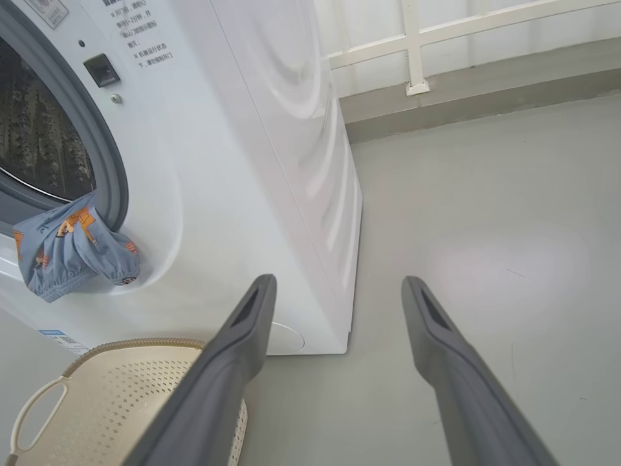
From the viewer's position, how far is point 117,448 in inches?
20.16

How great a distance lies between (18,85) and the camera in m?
0.49

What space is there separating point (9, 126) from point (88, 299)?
277mm

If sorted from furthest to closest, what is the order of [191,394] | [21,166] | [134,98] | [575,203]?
[575,203], [21,166], [134,98], [191,394]

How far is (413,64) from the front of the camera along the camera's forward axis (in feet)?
3.12

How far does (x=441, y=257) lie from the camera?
575mm

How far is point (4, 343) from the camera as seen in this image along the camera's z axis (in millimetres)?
863

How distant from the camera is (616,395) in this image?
1.097ft

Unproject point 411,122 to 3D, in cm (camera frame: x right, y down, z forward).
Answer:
(30.6, -33.4, 95.0)

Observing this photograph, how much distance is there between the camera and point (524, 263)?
0.51m

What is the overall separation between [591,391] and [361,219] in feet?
1.58

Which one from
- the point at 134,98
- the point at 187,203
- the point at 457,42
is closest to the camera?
the point at 134,98

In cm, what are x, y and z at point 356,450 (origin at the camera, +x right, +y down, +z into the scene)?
(5.8, 27.3, 39.7)

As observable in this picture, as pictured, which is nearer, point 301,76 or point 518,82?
point 301,76

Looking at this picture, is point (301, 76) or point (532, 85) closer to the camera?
point (301, 76)

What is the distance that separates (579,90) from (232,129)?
100.2 cm

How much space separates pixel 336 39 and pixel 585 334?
3.207 ft

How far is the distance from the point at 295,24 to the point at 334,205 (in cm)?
24.5

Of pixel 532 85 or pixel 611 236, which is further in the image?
pixel 532 85

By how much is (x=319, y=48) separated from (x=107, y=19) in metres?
0.36

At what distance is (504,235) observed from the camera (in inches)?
22.09

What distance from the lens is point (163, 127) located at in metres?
0.27

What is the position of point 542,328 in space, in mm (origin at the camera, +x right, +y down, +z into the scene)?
(322, 133, 422)
